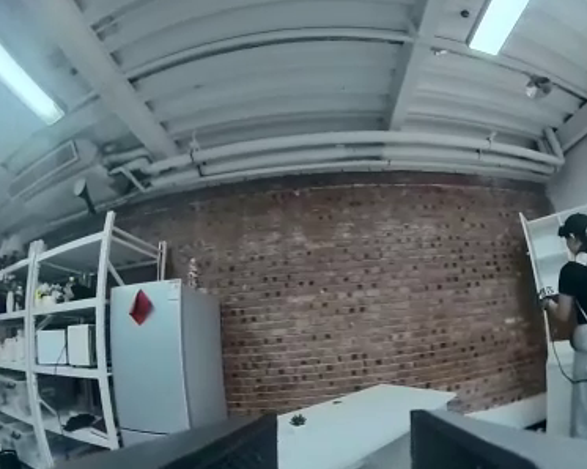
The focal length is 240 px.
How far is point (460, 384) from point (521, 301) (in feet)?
2.991

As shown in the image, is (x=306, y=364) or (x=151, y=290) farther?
(x=306, y=364)

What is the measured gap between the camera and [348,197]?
6.174 feet

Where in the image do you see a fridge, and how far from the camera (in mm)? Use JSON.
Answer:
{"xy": [166, 356], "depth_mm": 1069}

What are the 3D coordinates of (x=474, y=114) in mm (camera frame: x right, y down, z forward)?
(1461, -1120, 1634)

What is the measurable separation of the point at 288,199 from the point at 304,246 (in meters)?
0.424

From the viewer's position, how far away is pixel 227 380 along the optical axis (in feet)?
4.921

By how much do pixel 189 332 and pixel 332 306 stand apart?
3.084 ft

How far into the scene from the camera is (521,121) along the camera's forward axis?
1.555 meters

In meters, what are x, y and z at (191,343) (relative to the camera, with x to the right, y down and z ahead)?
(-0.579, 0.568, 1.182)

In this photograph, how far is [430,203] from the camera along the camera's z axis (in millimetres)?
1777

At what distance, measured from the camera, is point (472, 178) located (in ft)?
5.988

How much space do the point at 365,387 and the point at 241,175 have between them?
192.4 cm

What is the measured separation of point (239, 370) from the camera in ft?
4.967

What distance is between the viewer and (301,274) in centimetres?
170.4

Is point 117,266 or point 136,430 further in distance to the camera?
point 117,266

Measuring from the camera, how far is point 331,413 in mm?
955

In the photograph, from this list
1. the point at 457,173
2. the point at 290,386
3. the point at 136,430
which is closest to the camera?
the point at 136,430
